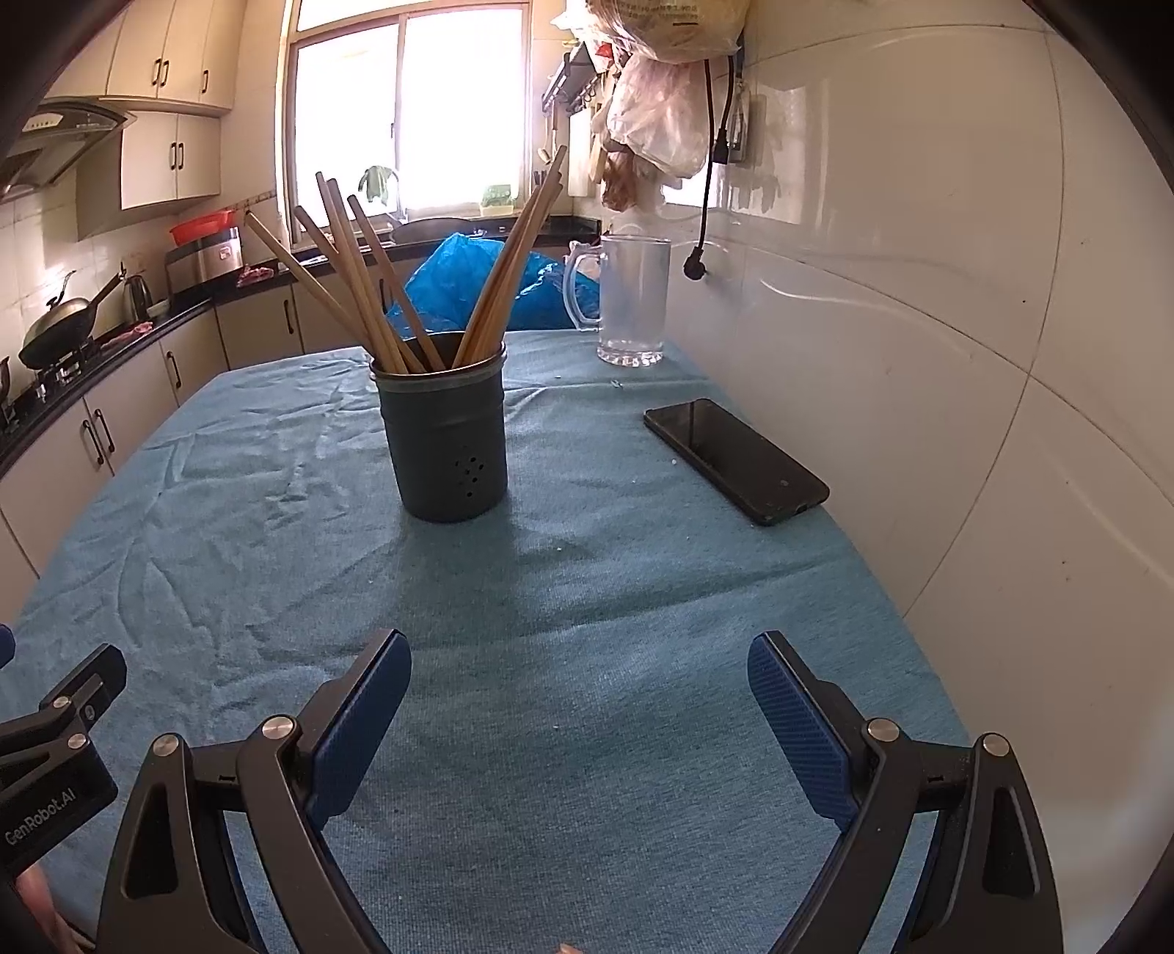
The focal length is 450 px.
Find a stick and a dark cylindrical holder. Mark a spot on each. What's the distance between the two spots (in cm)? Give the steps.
Stick: pixel (409, 310), depth ≈ 25.7 cm
Dark cylindrical holder: pixel (446, 419), depth ≈ 23.4 cm
Gap across the image ≈ 8.8 cm
Depth gap = 25.7 - 23.4 = 2.3 cm
Total distance = √(gap across the image² + depth gap²) = √(8.8² + 2.3²) = 9.1 cm
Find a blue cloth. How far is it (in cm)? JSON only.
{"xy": [580, 773], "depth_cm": 15.8}
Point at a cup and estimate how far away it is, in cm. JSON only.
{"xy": [633, 263], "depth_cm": 43.3}
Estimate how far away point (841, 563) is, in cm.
25.4
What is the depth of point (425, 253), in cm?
125.9
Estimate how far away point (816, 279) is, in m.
0.406
